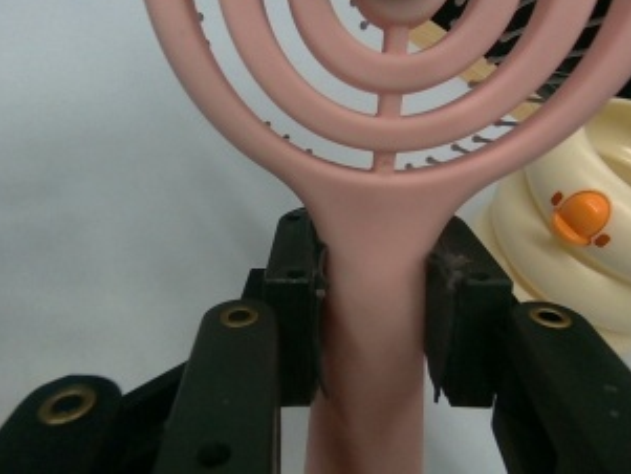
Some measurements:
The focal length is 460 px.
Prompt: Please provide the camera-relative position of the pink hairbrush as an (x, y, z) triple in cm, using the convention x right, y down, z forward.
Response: (1.0, -0.2, 7.5)

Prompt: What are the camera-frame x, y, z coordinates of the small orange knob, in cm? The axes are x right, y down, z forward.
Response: (9.7, -0.2, 17.1)

